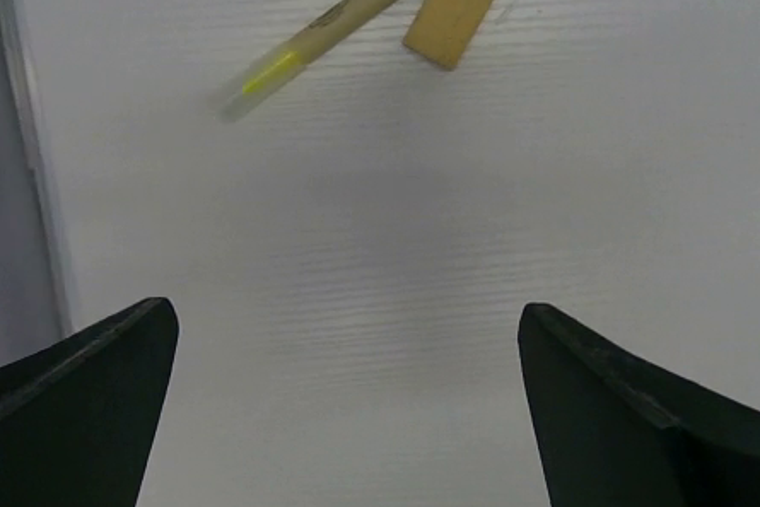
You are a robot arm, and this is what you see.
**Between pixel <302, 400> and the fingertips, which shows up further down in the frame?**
Pixel <302, 400>.

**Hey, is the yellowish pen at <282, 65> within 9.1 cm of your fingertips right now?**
Nope.

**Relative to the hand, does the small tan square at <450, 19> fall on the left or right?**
right

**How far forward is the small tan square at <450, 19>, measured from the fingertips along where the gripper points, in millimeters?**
134 mm.

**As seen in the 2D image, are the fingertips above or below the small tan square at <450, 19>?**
Below.

